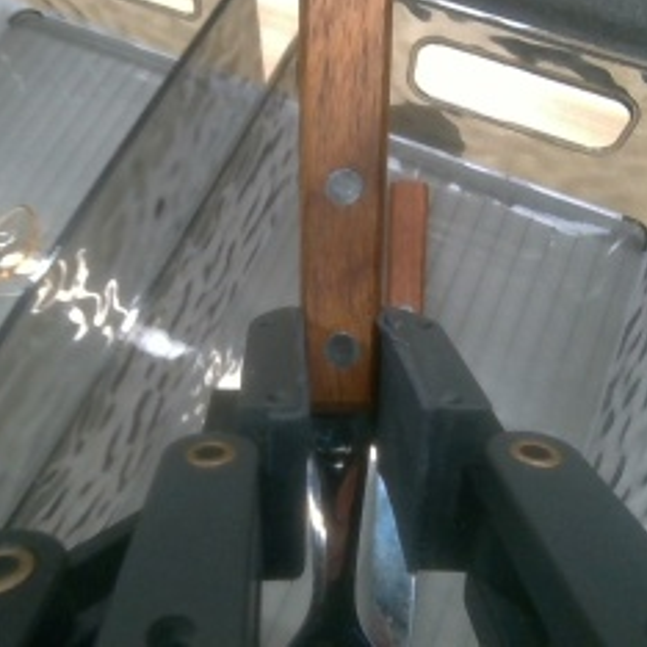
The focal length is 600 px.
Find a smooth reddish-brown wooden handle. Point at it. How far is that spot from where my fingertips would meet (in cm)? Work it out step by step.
Where the fingertips would meet: pixel (334, 350), depth ≈ 11.2 cm
Smooth reddish-brown wooden handle: pixel (347, 15), depth ≈ 8.2 cm
Forward = object depth − fingertip depth = 8.2 − 11.2 = -3.0 cm
Right of the fingertips ≈ -0.1 cm
Down from the fingertips ≈ -4.8 cm
Straight-line distance = √(forward² + right² + down²) = √((-3.0)² + (-0.1)² + (-4.8)²) = 5.7 cm
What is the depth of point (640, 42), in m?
1.148
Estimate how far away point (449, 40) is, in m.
0.221
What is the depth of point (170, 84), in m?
0.205
